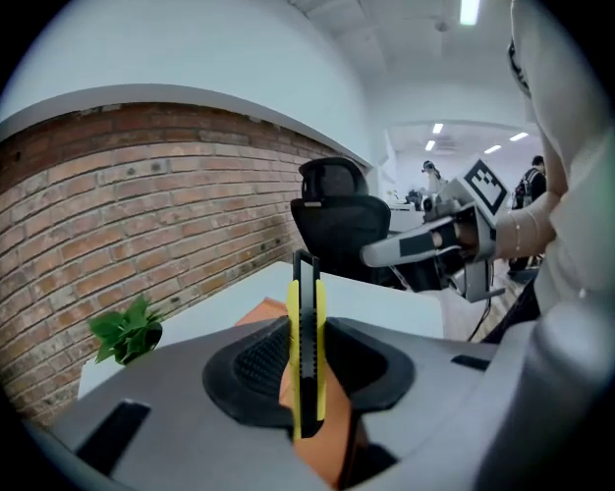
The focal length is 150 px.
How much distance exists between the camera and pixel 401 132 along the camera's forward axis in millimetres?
2458

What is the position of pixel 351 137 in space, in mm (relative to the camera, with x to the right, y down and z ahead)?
(434, -1070, 1249)

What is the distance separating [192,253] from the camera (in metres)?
0.477

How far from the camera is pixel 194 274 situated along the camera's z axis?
19.20 inches

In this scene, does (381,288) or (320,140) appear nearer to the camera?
(381,288)

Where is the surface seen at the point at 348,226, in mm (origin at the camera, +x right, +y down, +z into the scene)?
(152, -71, 537)

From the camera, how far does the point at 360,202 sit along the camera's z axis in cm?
45.7

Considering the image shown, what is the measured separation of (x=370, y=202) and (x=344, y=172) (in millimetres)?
154

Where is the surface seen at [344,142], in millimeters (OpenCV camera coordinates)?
(321, -896, 1118)

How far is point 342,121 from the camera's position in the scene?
1069 millimetres

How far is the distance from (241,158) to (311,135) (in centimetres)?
54.2

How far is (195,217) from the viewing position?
47.4 centimetres

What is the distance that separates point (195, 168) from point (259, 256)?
1.624ft

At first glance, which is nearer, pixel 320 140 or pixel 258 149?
pixel 258 149

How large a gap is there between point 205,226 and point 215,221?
0.045 m

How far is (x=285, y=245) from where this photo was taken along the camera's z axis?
0.891 metres

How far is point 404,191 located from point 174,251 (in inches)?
167.74

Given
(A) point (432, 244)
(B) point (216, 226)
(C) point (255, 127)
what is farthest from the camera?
(C) point (255, 127)

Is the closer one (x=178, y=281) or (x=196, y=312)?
(x=196, y=312)

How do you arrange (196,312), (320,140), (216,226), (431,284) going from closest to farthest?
(431,284)
(196,312)
(216,226)
(320,140)

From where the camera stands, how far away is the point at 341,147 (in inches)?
44.98

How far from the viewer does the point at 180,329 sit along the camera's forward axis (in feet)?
0.947

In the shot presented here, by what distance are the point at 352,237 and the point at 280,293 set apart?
0.334 metres
